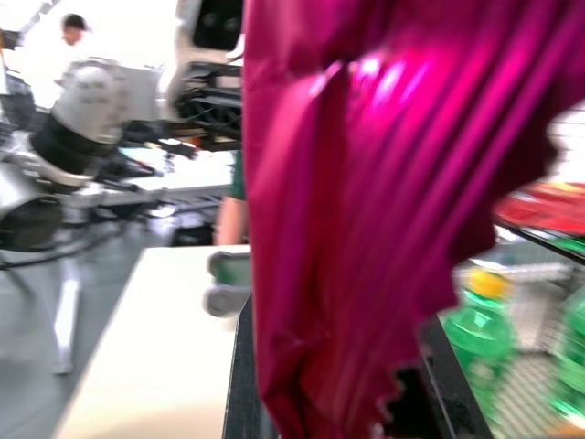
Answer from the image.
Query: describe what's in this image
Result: A shiny magenta packet fills the middle of a wrist-camera view, with a pale table, a robot arm on the left and green bottles with a yellow cap visible on the right.
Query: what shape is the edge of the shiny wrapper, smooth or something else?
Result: jagged, zigzag edge
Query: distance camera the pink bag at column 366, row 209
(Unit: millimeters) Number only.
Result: 61
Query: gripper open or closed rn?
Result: It looks closed on the shiny packet, though the packet hides most of the jaws.
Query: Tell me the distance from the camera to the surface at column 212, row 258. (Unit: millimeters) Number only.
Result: 503
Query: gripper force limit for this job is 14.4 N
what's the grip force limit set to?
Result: 14.4 N
